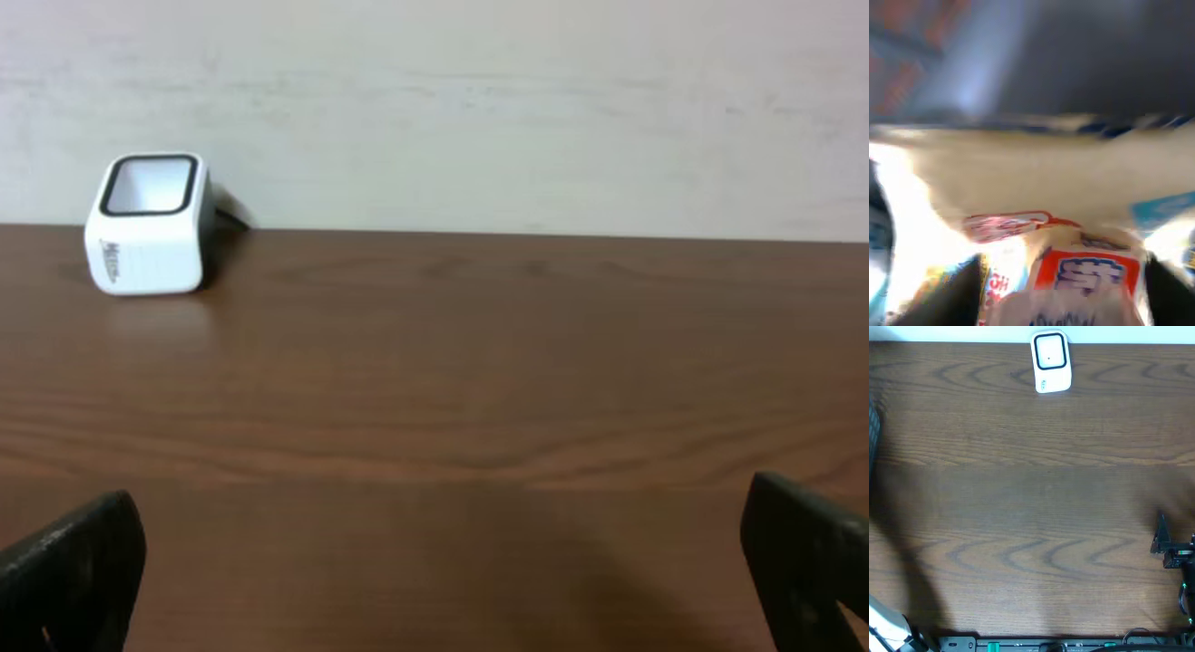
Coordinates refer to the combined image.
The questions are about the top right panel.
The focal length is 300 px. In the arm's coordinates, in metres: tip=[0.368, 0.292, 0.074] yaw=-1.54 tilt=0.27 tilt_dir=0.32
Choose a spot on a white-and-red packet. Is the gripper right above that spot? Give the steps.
White-and-red packet: pixel (1058, 181)
Where the gripper would land: (1066, 215)
Gap right in the picture ≈ -0.001 m
Gap up in the picture ≈ 0.024 m
Picture right, in the arm's axes = (cos(yaw), sin(yaw)) = (cos(-1.54), sin(-1.54)) = (0.031, -1.000)
Picture up, in the arm's axes = (-sin(yaw), cos(yaw)) = (1.000, 0.031)
Move = gap right · picture right + gap up · picture up = -0.001 · (0.031, -1.000) + 0.024 · (1.000, 0.031) = (0.024, 0.002) m
New position = tip + move = (0.368, 0.292) + (0.024, 0.002) = (0.392, 0.294) m
Length of the move = √(0.024² + 0.002²) = 0.024 m
Lined up (within 0.02 m)? 0.024 ≥ 0.02, so no
